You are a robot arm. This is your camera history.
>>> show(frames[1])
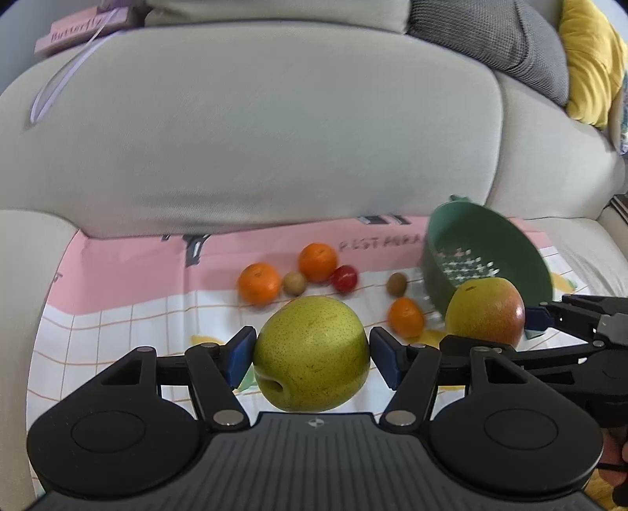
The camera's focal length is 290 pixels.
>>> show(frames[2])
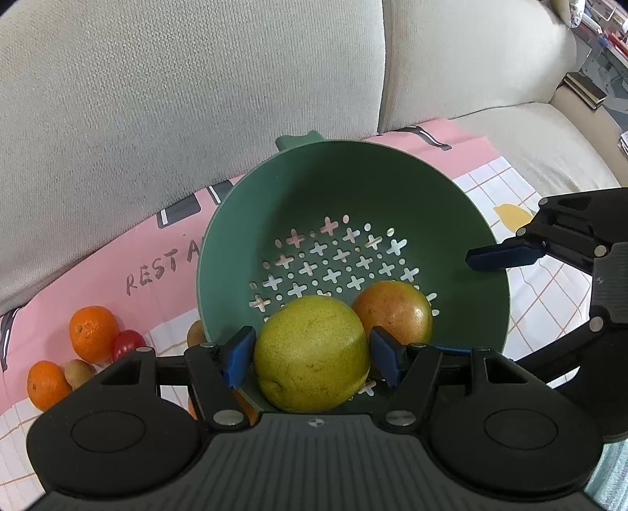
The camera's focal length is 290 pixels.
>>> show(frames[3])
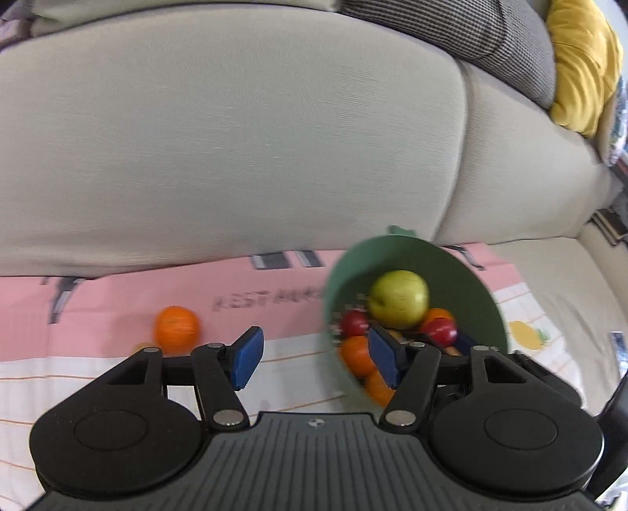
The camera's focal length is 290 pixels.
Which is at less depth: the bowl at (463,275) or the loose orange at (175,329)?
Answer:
The loose orange.
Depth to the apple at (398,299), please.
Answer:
28 centimeters.
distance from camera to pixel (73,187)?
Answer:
23 centimeters.
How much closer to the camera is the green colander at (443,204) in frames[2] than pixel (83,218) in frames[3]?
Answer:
4 centimeters.
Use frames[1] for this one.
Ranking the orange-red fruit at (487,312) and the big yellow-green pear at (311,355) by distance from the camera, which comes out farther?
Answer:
The orange-red fruit.
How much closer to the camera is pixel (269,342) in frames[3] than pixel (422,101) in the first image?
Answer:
11 centimeters.
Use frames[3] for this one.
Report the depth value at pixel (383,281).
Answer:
29 centimeters.
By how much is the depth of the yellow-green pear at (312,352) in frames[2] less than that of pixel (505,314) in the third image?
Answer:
25 centimeters.
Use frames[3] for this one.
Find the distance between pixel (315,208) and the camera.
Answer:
35 centimeters.
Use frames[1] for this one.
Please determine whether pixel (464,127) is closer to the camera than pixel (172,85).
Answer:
Nope.
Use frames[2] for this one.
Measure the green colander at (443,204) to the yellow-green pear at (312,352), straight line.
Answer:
16 centimeters.
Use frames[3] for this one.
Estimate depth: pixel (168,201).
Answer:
28 centimeters.
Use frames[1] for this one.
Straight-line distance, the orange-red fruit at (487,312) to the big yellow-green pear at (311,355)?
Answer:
12 centimeters.
